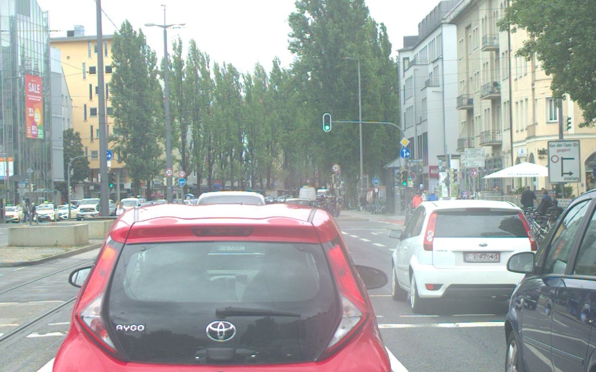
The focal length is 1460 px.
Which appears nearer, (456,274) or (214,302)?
(214,302)

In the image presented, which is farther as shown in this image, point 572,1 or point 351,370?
point 572,1

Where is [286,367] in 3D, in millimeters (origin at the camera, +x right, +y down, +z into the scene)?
(-49, 798, 6468)

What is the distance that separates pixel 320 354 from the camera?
649 centimetres

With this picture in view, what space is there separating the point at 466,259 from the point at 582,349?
33.2ft

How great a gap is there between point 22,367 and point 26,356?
3.60ft

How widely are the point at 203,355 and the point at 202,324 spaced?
0.49 feet

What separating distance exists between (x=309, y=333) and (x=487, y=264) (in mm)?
11464

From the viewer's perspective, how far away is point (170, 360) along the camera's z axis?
6.54 meters

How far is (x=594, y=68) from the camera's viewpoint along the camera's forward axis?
4643cm

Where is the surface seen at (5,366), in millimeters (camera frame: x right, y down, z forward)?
(-2594, 1590, 12879)

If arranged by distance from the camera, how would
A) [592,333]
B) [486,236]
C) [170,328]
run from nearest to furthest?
[170,328], [592,333], [486,236]

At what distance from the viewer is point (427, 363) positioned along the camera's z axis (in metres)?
13.2

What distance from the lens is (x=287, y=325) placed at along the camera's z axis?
257 inches

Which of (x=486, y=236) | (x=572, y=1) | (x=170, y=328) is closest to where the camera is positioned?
(x=170, y=328)

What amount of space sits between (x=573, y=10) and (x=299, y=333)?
111ft

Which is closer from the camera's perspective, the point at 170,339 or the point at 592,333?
the point at 170,339

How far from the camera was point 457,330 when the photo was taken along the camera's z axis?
16.2 meters

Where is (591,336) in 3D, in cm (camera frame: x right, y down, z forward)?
(139, 71, 692)

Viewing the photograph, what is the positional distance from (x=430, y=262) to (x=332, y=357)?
11.8 m

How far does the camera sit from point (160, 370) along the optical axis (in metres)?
6.48

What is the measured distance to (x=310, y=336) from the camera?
6541mm

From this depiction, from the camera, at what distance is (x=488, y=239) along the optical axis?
704 inches
